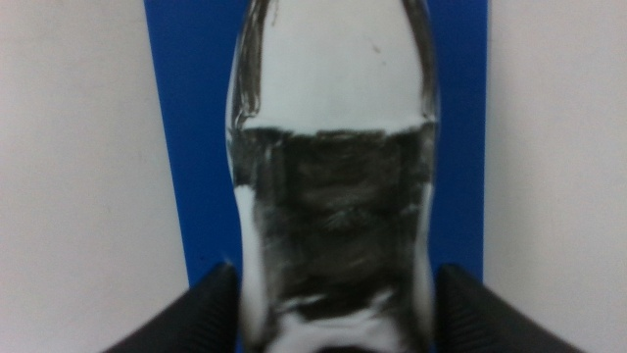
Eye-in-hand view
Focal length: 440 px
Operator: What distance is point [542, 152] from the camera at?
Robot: Approximately 14.8 cm
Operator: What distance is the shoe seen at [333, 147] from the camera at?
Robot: Approximately 8.8 cm
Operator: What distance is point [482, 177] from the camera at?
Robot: Approximately 14.9 cm
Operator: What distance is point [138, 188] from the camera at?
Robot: Approximately 14.8 cm
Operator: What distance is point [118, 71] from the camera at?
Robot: Approximately 14.1 cm
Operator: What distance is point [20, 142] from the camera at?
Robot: Approximately 14.5 cm
